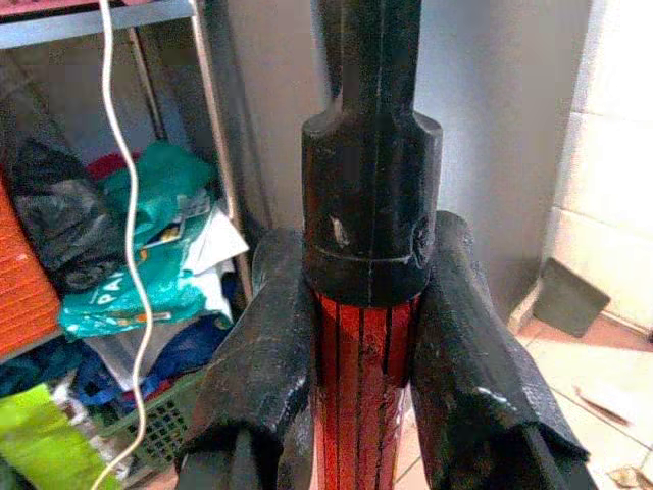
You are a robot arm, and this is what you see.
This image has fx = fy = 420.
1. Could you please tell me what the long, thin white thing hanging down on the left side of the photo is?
A white cord
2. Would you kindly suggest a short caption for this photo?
Gripper holding a red and black handle near cluttered shelves
3. In the actual world, pixel 72,22 is how far from the red ribbed handle at 363,397 (m)? Number only.
0.531
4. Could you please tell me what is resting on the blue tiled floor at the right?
The floor tiles at the right are actually a pale beige or pinkish colour, not blue, and a dark grey, flat piece rests there against the wall.
5. I need to know: is pixel 570,271 nearer the camera than the red ribbed handle at 363,397 is? (Y/N)
N
